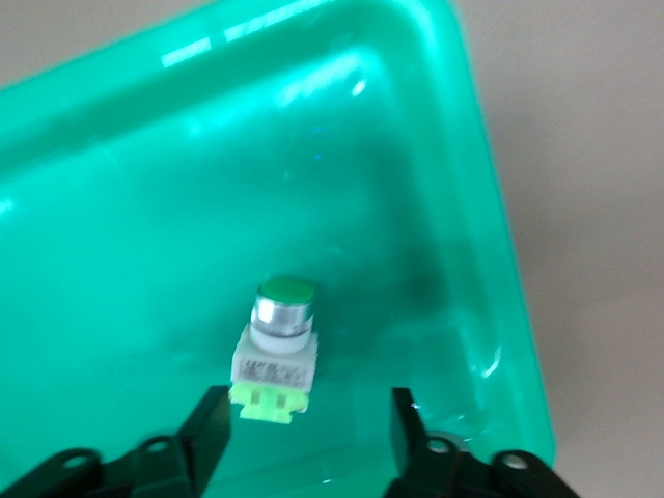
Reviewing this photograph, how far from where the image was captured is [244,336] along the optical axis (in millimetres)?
187

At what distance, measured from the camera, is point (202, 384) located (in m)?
0.210

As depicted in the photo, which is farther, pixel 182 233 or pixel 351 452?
pixel 351 452

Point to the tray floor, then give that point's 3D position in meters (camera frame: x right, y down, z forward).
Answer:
(156,208), at (-0.080, -0.020, 0.179)

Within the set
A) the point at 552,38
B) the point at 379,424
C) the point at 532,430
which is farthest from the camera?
the point at 379,424

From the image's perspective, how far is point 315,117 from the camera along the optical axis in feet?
0.552

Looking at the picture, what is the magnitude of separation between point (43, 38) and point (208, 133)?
7.0 centimetres

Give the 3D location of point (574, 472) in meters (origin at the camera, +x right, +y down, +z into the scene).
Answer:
(0.141, 0.130, 0.236)

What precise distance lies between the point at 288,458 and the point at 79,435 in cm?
11.6

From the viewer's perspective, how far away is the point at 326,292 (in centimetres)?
19.5

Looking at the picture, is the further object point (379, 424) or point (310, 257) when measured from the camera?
point (379, 424)

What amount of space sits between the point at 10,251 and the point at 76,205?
0.041 metres

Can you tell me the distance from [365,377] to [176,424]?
0.107 meters

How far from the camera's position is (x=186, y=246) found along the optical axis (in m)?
0.186

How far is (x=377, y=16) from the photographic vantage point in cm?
13.6

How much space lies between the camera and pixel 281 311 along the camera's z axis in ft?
0.556

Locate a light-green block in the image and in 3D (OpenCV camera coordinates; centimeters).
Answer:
(276,351), at (-2.6, 4.3, 17.5)

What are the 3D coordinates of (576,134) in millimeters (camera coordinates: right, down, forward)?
(104, -52, 172)

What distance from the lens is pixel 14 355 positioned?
0.665 feet
